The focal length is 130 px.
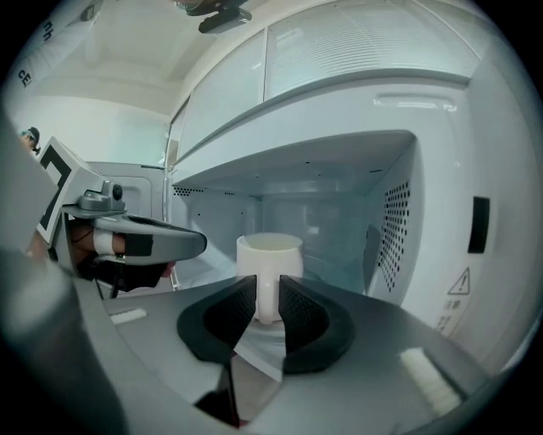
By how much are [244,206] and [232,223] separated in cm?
6.4

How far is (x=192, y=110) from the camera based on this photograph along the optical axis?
1.025 m

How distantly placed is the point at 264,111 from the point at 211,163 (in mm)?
83

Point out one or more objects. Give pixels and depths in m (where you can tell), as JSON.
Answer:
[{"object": "white cup", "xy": [269, 264]}, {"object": "open white microwave", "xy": [339, 127], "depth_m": 0.063}]

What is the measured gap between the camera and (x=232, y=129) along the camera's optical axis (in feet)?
0.363

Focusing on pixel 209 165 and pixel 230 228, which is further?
pixel 230 228

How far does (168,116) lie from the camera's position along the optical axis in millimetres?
1630

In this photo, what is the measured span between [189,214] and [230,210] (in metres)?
0.108

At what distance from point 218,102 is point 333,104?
3.518 feet

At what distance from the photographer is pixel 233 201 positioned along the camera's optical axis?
1.119ft

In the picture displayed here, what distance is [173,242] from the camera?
97mm

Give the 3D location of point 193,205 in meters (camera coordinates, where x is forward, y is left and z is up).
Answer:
(0.253, 0.171, 0.022)

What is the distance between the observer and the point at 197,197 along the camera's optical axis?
0.851 feet

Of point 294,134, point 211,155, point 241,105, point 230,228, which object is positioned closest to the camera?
point 294,134

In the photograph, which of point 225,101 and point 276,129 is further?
point 225,101

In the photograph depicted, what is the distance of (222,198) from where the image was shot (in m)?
0.311

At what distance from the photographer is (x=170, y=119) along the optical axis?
5.444ft

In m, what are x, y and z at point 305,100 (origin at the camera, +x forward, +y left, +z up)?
(0.070, -0.023, 0.079)
